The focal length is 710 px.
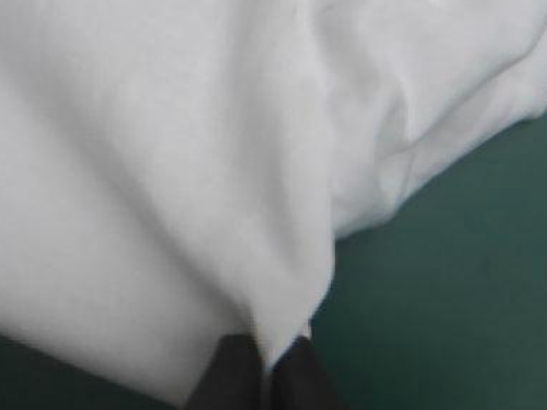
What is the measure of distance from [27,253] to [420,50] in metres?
0.102

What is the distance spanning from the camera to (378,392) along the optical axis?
0.176 metres

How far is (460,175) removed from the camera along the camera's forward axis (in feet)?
0.600

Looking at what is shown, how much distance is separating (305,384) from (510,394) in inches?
3.81

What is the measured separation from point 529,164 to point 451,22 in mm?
42

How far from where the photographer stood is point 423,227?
0.594 feet

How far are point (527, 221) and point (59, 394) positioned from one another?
12.4cm

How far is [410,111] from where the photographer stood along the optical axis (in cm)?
16.6

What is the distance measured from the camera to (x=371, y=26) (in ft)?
0.553

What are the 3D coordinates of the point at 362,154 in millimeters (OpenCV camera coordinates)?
(20, -12, 162)

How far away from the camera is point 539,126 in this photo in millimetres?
185

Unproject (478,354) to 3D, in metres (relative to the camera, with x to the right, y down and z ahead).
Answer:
(0.051, 0.037, 0.178)

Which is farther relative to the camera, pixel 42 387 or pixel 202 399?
pixel 42 387

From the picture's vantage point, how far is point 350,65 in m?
0.166

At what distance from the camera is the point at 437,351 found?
178 mm

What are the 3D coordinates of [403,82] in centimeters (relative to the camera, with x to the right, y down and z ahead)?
(3.0, -2.9, 16.6)

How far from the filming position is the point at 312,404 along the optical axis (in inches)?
3.69

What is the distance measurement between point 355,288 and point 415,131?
1.67 inches

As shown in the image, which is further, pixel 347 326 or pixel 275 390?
pixel 347 326

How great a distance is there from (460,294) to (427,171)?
0.105ft
